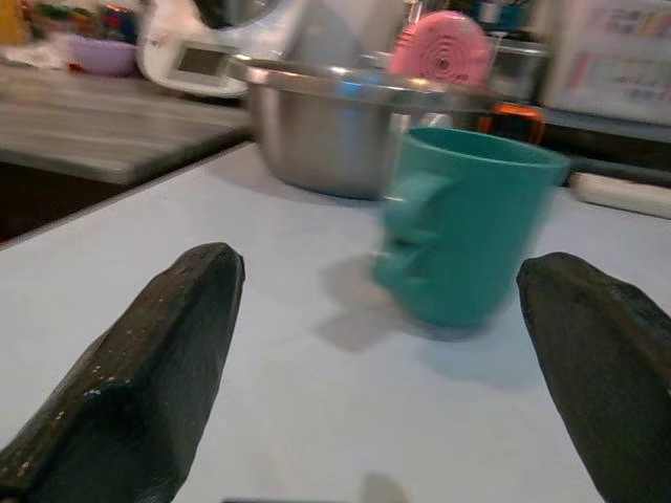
From where the picture was taken, pixel (x=477, y=275) is about 20.8 cm away.
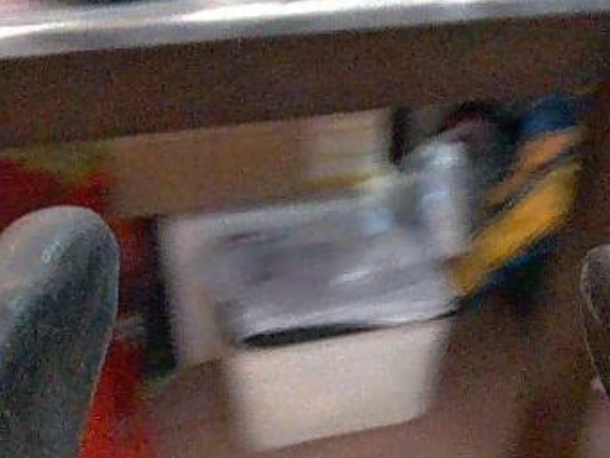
From where the picture was taken, pixel (x=0, y=272) is about 7.8 cm away.
